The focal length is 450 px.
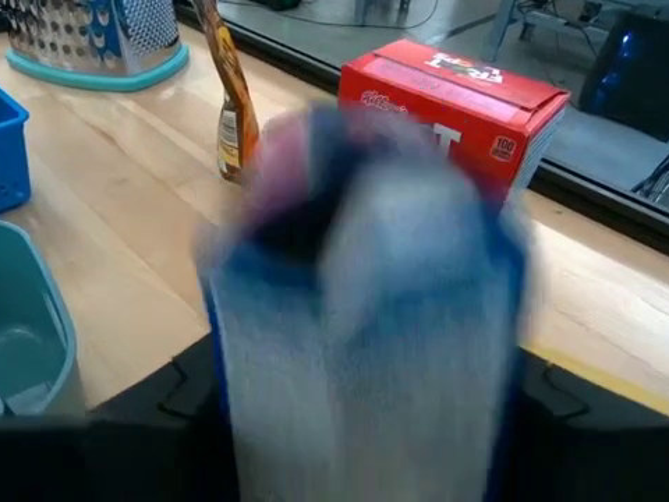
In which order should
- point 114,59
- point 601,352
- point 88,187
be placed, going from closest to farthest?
point 601,352, point 88,187, point 114,59

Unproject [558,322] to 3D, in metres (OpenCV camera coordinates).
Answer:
(0.118, 0.038, 0.246)

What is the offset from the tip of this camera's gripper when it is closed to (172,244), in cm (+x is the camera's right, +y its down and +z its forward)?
(-9.8, -2.2, 14.8)

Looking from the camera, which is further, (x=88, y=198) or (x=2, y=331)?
(x=88, y=198)

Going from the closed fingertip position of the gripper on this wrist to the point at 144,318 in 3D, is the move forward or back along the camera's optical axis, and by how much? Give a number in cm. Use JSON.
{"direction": "forward", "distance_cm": 10.9}

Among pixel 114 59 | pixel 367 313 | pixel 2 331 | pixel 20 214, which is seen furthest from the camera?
pixel 114 59

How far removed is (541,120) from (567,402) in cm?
11.2

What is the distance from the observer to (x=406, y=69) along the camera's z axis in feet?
0.55

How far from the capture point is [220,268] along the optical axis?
0.06m

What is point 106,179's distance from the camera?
11.63 inches

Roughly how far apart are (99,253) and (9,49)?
327mm

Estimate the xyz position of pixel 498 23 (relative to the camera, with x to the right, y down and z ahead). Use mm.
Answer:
(1024, -1430, 2888)

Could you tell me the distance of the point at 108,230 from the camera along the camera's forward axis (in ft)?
0.85

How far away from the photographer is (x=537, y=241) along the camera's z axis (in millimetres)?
289

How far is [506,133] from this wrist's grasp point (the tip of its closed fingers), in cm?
8.2

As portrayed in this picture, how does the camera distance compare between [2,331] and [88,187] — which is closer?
[2,331]

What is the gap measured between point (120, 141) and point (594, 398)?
1.129ft

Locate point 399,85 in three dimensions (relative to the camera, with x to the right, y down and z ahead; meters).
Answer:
(0.022, -0.058, 0.159)

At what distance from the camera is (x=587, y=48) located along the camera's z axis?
268.8cm

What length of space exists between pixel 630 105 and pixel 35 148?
271.2 cm

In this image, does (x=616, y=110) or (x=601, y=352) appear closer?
(x=601, y=352)

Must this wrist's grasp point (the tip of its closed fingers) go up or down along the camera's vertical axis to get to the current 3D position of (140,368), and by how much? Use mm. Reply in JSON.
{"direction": "down", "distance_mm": 35}

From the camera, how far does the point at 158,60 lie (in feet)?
1.32

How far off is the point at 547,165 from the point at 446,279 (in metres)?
0.31

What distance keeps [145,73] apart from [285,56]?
134mm

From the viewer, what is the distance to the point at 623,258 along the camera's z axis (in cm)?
29.1

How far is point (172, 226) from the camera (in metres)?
0.27
